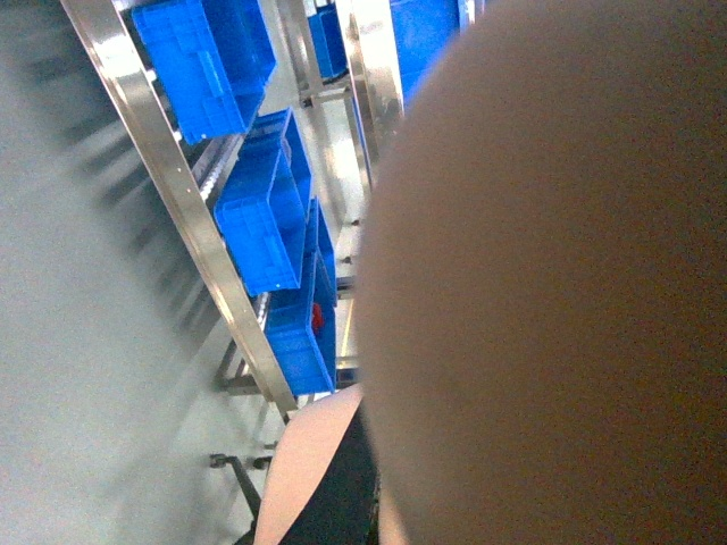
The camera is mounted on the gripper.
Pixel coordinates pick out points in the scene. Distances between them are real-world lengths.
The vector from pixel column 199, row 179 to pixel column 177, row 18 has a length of 39.6 cm.
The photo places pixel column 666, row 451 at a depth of 4.5 cm.
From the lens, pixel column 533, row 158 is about 5.2 cm away.
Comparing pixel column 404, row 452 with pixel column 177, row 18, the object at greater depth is pixel column 177, row 18.
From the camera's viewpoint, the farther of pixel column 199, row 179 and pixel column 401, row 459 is pixel column 199, row 179.
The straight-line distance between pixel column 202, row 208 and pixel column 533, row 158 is 125.1 cm.
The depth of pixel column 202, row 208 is 119.8 cm.
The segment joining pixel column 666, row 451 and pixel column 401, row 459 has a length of 3.2 cm.
